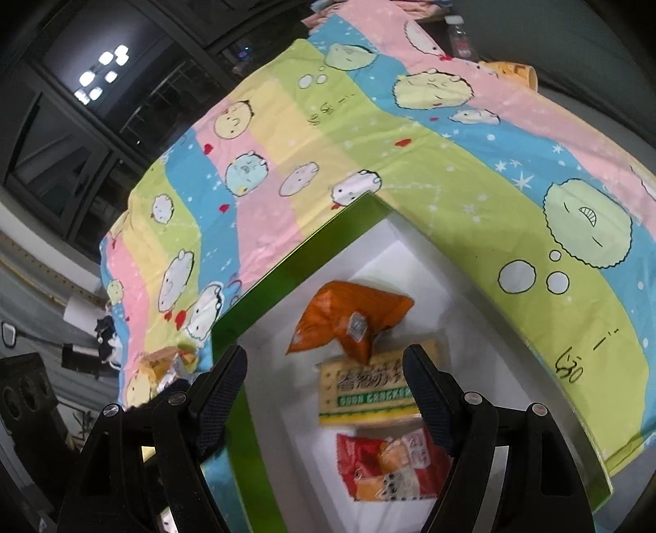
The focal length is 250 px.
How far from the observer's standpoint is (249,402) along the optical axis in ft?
0.65

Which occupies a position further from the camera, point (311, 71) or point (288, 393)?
point (311, 71)

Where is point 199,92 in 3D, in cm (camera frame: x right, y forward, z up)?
(-58.7, 82.4, 87.9)

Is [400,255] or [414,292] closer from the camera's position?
[414,292]

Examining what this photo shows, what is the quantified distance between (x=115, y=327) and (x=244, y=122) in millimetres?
715

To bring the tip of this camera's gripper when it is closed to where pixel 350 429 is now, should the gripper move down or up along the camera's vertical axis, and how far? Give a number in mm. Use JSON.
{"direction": "down", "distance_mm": 79}

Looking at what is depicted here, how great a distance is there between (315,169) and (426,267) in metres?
0.27

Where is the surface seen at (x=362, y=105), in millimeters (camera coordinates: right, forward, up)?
(72, 405, 343)

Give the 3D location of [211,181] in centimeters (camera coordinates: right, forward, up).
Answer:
(-26.1, 50.5, 22.5)

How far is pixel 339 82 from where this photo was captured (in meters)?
0.38

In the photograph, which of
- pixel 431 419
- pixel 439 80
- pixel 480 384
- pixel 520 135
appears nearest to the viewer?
pixel 431 419

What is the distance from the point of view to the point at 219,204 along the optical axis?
519 millimetres

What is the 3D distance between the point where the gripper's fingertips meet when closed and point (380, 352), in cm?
6.5

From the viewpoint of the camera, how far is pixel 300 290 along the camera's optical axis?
0.23m

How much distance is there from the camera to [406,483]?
0.397ft

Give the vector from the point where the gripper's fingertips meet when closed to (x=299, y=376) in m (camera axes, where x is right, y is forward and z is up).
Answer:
(-0.026, 0.097, -0.055)

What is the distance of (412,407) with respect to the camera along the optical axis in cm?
14.4

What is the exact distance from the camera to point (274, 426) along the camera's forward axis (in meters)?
0.20

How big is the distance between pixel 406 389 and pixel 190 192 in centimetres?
58.9

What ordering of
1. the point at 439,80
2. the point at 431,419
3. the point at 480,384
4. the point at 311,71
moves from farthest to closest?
the point at 311,71 → the point at 439,80 → the point at 480,384 → the point at 431,419

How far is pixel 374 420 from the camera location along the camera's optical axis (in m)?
0.15

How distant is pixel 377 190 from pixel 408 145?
9.7 centimetres

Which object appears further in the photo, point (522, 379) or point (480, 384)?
point (480, 384)

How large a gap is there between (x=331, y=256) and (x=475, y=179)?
18.2 centimetres

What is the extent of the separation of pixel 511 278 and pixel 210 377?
0.21 meters

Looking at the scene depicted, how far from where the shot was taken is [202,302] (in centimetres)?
39.7

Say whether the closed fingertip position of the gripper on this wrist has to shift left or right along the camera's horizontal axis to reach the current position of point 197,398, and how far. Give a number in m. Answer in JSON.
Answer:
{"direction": "left", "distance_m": 0.044}
